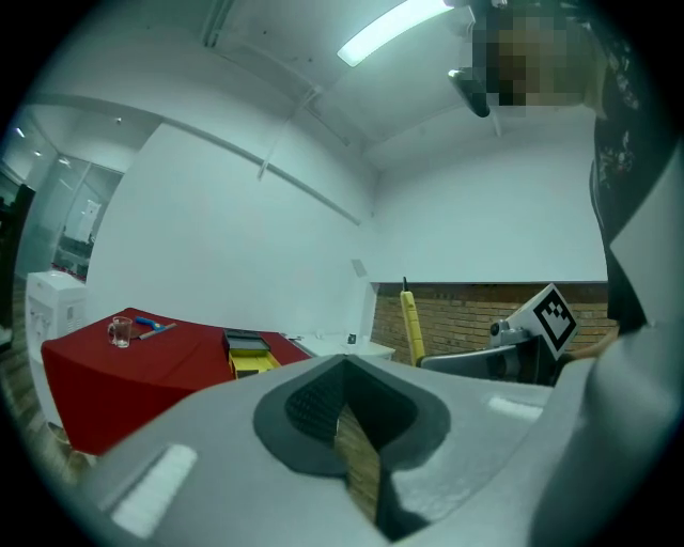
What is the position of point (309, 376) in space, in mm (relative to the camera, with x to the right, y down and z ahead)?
(-19, 56, 78)

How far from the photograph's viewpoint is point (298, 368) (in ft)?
0.292

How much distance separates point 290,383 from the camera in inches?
2.74

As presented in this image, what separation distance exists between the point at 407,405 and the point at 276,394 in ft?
0.191

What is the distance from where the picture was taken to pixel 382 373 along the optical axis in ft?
0.264

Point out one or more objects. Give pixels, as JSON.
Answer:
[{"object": "box", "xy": [247, 354]}]

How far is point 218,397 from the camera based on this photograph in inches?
1.90

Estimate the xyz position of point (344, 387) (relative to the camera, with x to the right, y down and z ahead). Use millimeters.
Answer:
(0, 79, 97)

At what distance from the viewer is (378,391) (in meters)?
0.073

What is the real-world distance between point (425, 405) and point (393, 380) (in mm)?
23

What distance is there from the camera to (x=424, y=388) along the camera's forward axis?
6.1 centimetres

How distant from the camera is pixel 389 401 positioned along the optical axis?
6.6 cm

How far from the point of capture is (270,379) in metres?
0.071
